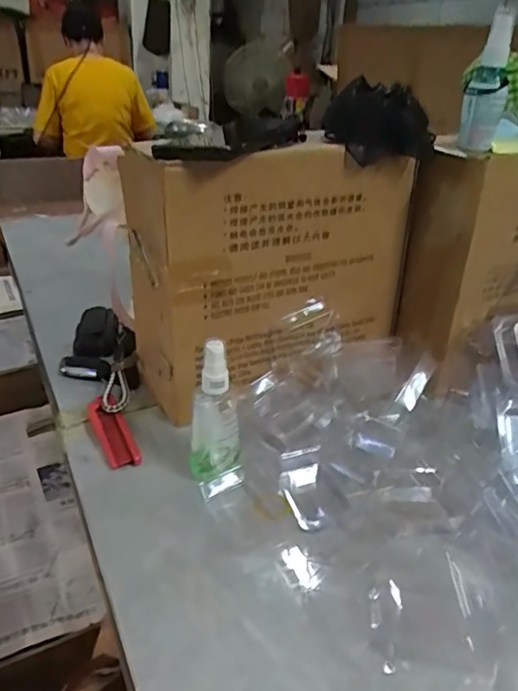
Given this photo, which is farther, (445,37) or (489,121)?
(445,37)

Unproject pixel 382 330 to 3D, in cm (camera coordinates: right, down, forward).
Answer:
(15.0, -1.8, 66.8)

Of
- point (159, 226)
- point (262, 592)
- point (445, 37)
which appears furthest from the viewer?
point (445, 37)

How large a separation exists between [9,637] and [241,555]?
49.1 centimetres

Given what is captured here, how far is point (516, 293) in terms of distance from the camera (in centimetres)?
63.8

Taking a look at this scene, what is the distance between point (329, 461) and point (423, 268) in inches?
9.60

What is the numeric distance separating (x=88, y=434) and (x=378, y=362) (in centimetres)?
31.0

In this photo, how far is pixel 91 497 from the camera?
0.49m

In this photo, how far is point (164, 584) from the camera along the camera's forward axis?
0.41 meters

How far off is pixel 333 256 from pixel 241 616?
354mm

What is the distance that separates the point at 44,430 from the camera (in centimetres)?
114.4

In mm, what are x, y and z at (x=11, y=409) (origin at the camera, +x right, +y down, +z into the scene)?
(-540, 140, 1207)

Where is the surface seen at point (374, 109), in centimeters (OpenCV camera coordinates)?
(10.9, -22.2, 52.0)

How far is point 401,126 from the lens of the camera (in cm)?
53.6

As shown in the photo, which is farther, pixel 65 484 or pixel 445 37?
pixel 445 37

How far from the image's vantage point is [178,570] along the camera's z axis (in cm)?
42.4

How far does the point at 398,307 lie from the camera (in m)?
0.65

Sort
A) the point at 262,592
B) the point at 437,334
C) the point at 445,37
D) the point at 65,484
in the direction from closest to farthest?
the point at 262,592 → the point at 437,334 → the point at 65,484 → the point at 445,37

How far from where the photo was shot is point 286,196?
0.52m

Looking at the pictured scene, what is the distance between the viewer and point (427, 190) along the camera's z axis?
0.59 m

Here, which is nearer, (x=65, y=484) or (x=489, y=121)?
(x=489, y=121)

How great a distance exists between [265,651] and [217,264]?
0.32 metres

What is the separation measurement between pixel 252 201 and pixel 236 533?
11.52 inches
